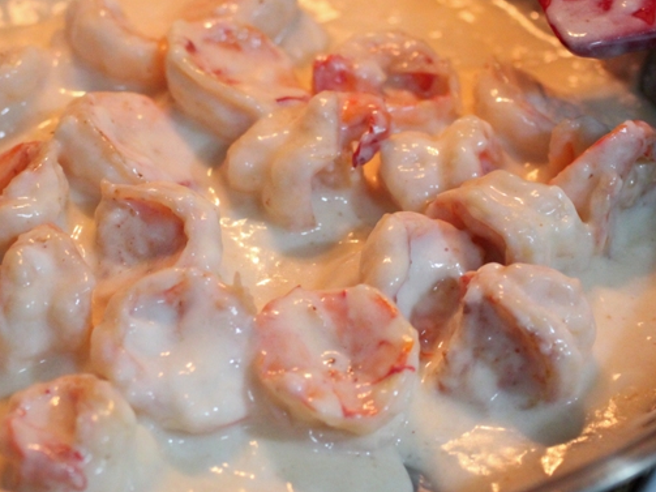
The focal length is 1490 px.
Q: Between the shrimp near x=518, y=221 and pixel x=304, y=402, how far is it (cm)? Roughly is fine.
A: roughly 8 centimetres
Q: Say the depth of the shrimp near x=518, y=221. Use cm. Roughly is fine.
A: Depth: 38 centimetres.
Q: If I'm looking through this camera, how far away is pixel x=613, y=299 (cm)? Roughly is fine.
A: About 40 centimetres.
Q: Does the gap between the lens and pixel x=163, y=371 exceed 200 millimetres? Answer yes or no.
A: yes
